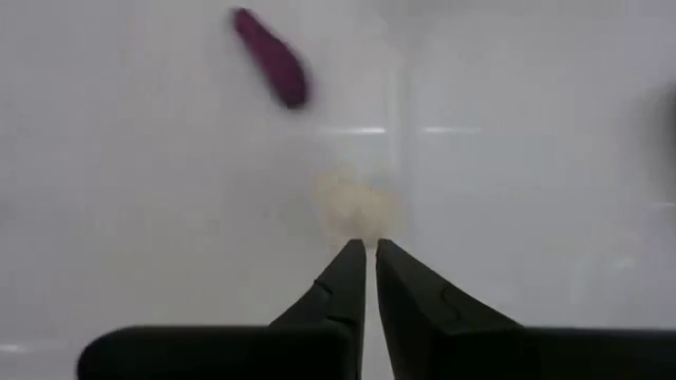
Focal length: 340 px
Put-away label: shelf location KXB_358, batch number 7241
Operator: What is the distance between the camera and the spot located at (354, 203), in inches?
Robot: 8.1
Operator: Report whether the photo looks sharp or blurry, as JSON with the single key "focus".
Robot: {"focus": "blurry"}
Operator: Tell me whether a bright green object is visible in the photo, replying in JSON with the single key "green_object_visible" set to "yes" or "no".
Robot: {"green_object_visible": "no"}
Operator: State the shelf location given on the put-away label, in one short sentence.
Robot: The shelf location is KXB_358.
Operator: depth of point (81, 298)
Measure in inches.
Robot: 7.8
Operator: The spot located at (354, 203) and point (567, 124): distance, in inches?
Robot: 5.6
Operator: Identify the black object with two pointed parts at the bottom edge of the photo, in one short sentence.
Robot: It is a gripper with two fingers.
